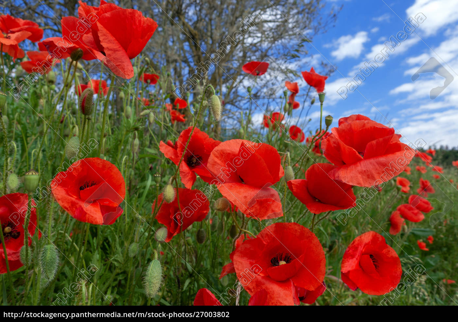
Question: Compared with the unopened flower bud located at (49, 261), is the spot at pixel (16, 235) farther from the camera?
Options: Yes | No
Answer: Yes

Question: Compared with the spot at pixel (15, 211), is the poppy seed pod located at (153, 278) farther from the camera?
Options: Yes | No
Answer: No

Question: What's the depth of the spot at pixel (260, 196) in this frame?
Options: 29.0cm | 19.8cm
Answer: 19.8cm

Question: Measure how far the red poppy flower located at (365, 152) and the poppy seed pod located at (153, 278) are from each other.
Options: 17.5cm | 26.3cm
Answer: 17.5cm

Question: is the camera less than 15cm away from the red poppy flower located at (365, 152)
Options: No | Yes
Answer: No

